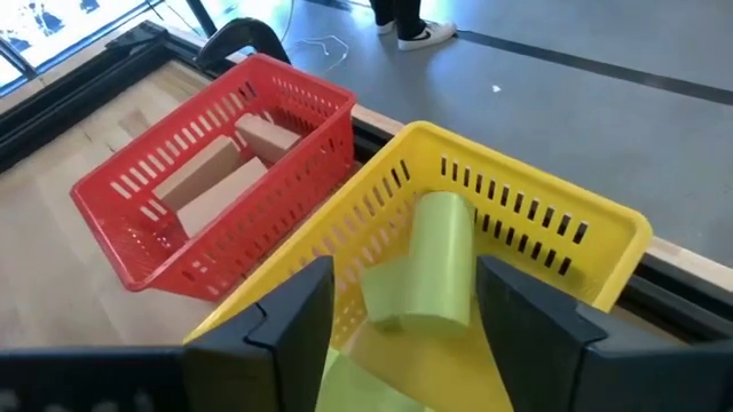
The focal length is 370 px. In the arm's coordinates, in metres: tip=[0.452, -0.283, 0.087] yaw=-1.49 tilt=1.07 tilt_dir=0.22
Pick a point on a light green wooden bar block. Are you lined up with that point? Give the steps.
Light green wooden bar block: pixel (425, 275)
Spot straight below the gripper: (440, 360)
Error right in the picture ≈ -0.001 m
Error up in the picture ≈ 0.029 m
Picture right, in the arm's axes = (cos(yaw), sin(yaw)) = (cos(-1.49), sin(-1.49)) = (0.081, -0.997)
Picture up, in the arm's axes = (-sin(yaw), cos(yaw)) = (0.997, 0.081)
Move = error right * picture right + error up * picture up = -0.001 * (0.081, -0.997) + 0.029 * (0.997, 0.081) = (0.029, 0.003) m
Target = tip + move = (0.452, -0.283) + (0.029, 0.003) = (0.481, -0.280) m
Distance to move = sqrt(0.029^2 + 0.003^2) = 0.029 m
Lined up (within 0.02 m)? 0.029 >= 0.02, so no
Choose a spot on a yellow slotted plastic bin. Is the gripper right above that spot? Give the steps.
Yellow slotted plastic bin: pixel (573, 229)
Spot straight below the gripper: (440, 360)
Error right in the picture ≈ 0.064 m
Error up in the picture ≈ 0.037 m
Picture right, in the arm's axes = (cos(yaw), sin(yaw)) = (cos(-1.49), sin(-1.49)) = (0.081, -0.997)
Picture up, in the arm's axes = (-sin(yaw), cos(yaw)) = (0.997, 0.081)
Move = error right * picture right + error up * picture up = 0.064 * (0.081, -0.997) + 0.037 * (0.997, 0.081) = (0.042, -0.061) m
Target = tip + move = (0.452, -0.283) + (0.042, -0.061) = (0.494, -0.344) m
Distance to move = sqrt(0.042^2 + (-0.061)^2) = 0.074 m
Lined up (within 0.02 m)? 0.074 >= 0.02, so no
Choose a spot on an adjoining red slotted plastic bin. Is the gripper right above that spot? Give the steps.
Adjoining red slotted plastic bin: pixel (182, 218)
Spot straight below the gripper: (440, 360)
Error right in the picture ≈ -0.142 m
Error up in the picture ≈ 0.082 m
Picture right, in the arm's axes = (cos(yaw), sin(yaw)) = (cos(-1.49), sin(-1.49)) = (0.081, -0.997)
Picture up, in the arm's axes = (-sin(yaw), cos(yaw)) = (0.997, 0.081)
Move = error right * picture right + error up * picture up = -0.142 * (0.081, -0.997) + 0.082 * (0.997, 0.081) = (0.070, 0.148) m
Target = tip + move = (0.452, -0.283) + (0.070, 0.148) = (0.522, -0.135) m
Distance to move = sqrt(0.070^2 + 0.148^2) = 0.164 m
Lined up (within 0.02 m)? 0.164 >= 0.02, so no
